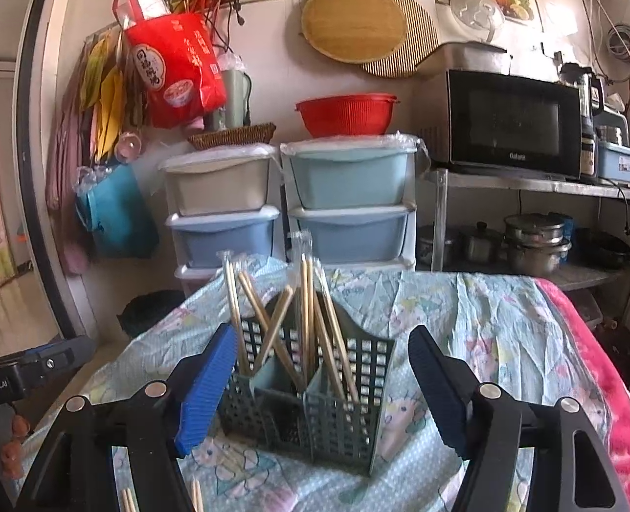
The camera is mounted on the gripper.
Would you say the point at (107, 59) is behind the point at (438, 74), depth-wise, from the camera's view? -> yep
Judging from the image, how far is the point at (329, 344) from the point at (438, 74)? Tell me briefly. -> Somewhere around 798 millimeters.
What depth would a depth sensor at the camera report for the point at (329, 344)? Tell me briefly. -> It's 257 millimeters away.
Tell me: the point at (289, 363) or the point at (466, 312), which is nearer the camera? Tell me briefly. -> The point at (289, 363), it seems.
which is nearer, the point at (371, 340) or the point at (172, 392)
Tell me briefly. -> The nearer one is the point at (172, 392).
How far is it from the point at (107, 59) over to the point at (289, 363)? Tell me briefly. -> About 1358 millimeters apart.
